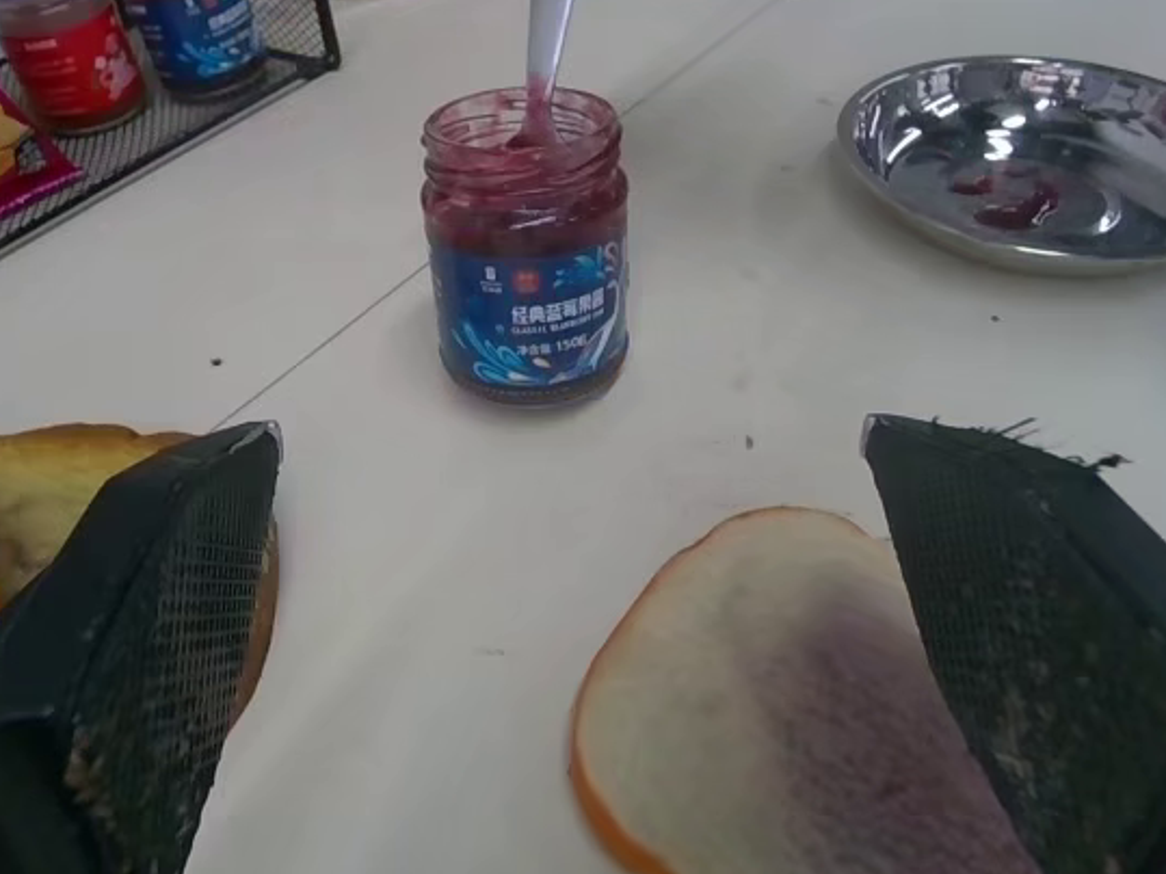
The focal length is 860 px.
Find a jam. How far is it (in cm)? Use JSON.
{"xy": [526, 219], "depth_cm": 21.3}
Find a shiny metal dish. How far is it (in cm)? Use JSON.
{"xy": [1030, 165], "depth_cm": 32.4}
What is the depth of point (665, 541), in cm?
22.2
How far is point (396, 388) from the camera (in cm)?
27.5
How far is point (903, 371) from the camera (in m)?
0.258
